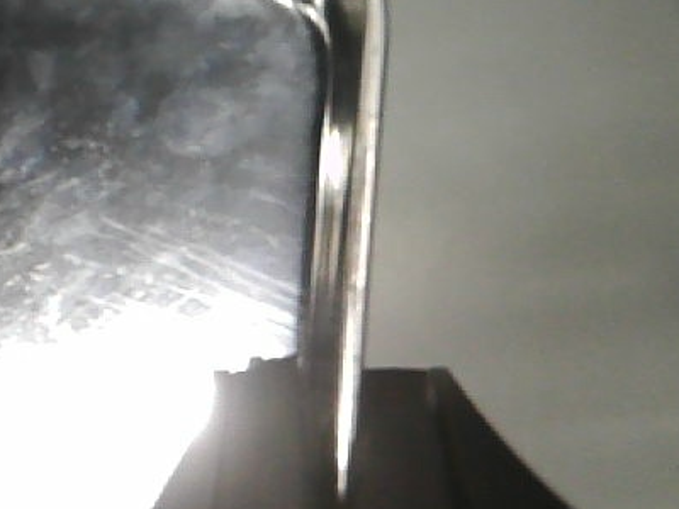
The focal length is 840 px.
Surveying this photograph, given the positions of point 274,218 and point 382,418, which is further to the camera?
point 274,218

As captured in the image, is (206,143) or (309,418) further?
(206,143)

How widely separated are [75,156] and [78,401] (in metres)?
0.047

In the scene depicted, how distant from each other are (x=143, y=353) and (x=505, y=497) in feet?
0.299

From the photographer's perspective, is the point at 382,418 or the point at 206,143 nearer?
the point at 382,418

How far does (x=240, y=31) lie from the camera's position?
17.0 cm

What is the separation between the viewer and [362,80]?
0.509 feet

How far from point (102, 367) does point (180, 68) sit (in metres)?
0.060

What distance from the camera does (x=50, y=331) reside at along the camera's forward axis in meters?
0.161

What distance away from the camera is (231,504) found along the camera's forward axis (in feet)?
0.292

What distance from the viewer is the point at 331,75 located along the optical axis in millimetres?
166

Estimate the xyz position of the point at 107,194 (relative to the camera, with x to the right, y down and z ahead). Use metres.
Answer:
(-0.045, -0.012, 0.166)

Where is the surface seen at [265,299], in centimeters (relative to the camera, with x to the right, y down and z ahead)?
(-1.4, 0.8, 15.8)

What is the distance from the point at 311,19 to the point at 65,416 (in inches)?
3.53

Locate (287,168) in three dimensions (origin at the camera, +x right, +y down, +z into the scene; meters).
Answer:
(-0.010, -0.017, 0.164)

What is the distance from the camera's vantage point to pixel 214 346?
157 mm

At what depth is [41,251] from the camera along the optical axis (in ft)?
0.538

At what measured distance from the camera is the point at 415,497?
0.297ft

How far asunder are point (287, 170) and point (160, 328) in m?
0.038

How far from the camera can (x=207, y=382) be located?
0.512 ft
